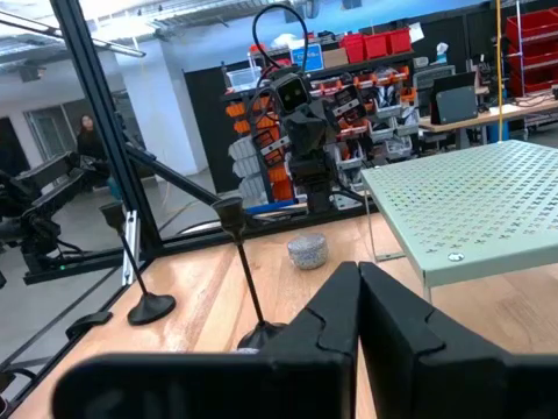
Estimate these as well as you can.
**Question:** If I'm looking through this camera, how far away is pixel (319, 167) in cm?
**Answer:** 72.4

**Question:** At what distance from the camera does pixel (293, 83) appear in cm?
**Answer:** 57.3

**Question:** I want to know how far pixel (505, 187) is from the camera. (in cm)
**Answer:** 31.2

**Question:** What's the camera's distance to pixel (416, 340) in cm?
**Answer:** 6.0

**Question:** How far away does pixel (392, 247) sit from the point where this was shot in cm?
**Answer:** 57.3

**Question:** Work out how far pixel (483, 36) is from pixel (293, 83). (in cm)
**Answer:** 388.2

